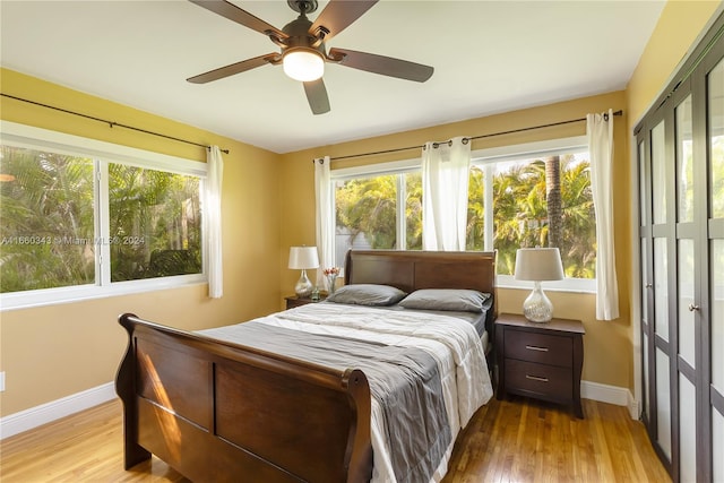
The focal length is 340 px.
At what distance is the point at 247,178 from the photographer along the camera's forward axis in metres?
4.26

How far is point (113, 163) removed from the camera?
10.0 feet

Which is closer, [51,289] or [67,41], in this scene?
[67,41]

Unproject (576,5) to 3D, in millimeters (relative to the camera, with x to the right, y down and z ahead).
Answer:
(1142, -1260, 1786)

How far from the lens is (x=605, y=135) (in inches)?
108

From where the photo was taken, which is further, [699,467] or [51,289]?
[51,289]

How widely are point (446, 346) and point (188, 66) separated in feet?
8.44

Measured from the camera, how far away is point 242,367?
1479 mm

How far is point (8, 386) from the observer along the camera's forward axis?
7.90 ft

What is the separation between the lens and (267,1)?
1.74m

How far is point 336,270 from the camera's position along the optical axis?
13.0 feet

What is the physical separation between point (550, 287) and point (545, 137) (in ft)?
4.52

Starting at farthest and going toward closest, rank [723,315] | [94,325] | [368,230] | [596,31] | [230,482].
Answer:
[368,230] > [94,325] > [596,31] > [230,482] > [723,315]

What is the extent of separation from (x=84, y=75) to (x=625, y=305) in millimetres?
4595

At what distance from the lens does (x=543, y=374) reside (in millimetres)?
2654

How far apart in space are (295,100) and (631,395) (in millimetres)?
3712

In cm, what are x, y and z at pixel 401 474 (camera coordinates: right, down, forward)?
(15, 91, 131)

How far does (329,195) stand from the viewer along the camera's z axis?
4.27m

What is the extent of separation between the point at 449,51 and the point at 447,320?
1832mm

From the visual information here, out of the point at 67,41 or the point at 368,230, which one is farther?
the point at 368,230

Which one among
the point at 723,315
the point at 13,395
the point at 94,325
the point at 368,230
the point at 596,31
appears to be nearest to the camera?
the point at 723,315

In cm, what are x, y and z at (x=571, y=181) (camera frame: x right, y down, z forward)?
(191, -55, 305)

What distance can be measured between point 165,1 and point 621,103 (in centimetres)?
333
